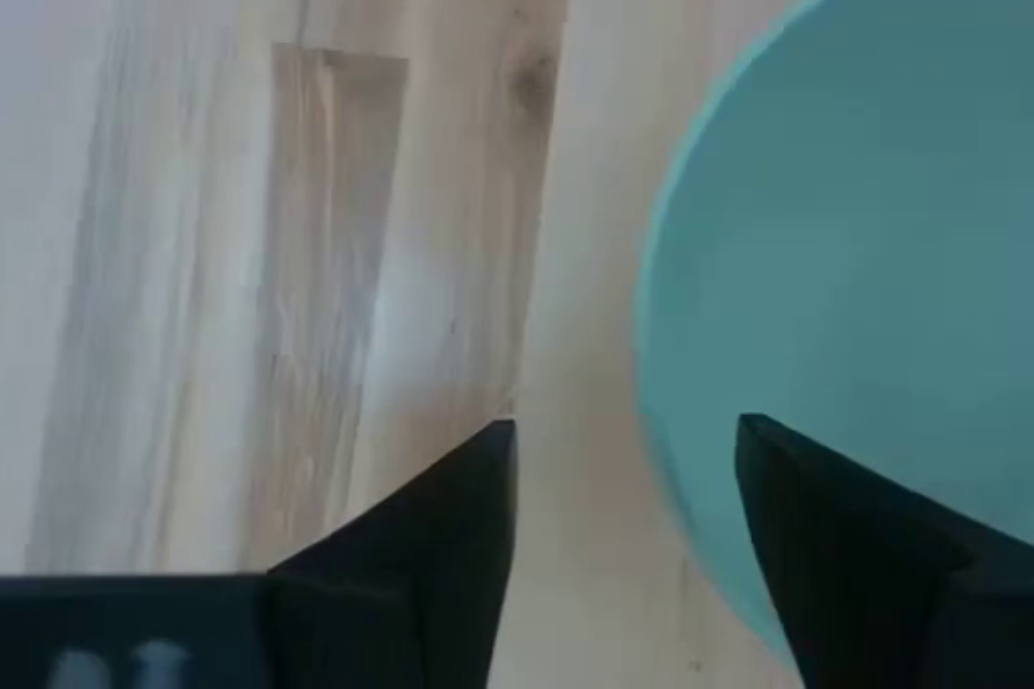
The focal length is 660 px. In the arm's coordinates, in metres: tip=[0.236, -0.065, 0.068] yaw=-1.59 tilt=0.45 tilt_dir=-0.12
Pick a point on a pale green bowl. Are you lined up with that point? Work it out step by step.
Pale green bowl: at (962, 227)
Going straight down, the gripper lands at: (587, 425)
Gap right in the picture: about 0.093 m
Gap up in the picture: about 0.050 m
Picture right, in the arm's axes = (cos(yaw), sin(yaw)) = (cos(-1.59), sin(-1.59)) = (-0.019, -1.000)
Picture up, in the arm's axes = (-sin(yaw), cos(yaw)) = (1.000, -0.019)
Move = gap right * picture right + gap up * picture up = 0.093 * (-0.019, -1.000) + 0.050 * (1.000, -0.019) = (0.048, -0.094) m
New position = tip + move = (0.236, -0.065) + (0.048, -0.094) = (0.284, -0.159) m
Distance to move = sqrt(0.048^2 + (-0.094)^2) = 0.106 m
Lined up (within 0.02 m)? 0.106 >= 0.02, so no
